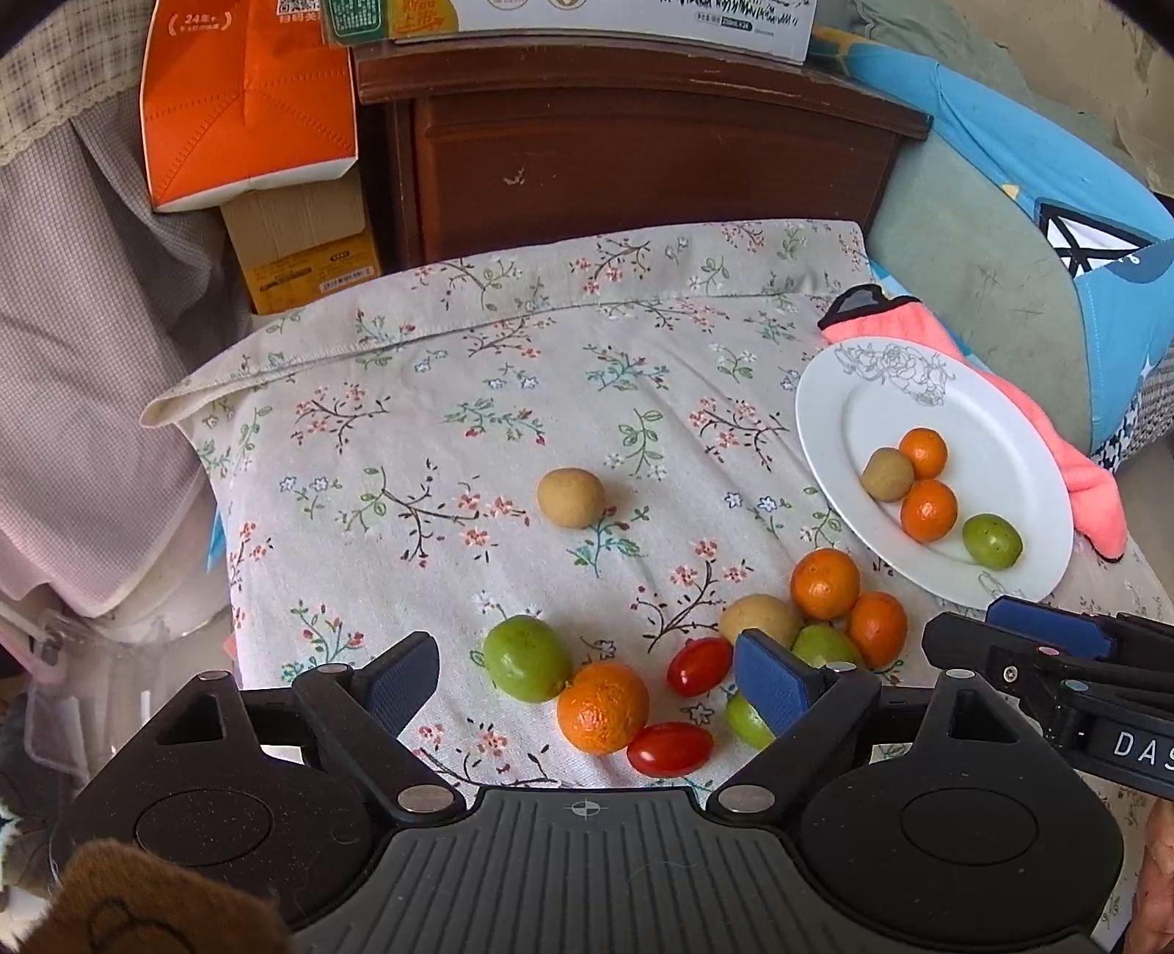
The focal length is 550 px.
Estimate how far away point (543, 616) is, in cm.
21.8
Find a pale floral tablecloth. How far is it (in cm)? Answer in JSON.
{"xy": [441, 412], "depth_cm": 28.2}
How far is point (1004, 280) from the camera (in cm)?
35.2
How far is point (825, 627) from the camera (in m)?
0.20
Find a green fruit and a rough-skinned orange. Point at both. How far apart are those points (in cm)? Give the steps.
Green fruit: at (527, 659), depth: about 18.0 cm
Rough-skinned orange: at (604, 707), depth: about 17.1 cm
Offset in the image plane: about 2.9 cm
Depth offset = 18.0 - 17.1 = 0.9 cm
Straight-line distance = sqrt(offset in the image plane^2 + depth offset^2) = sqrt(2.9^2 + 0.9^2) = 3.0 cm
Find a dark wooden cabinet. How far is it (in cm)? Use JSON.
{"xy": [646, 169], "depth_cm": 33.8}
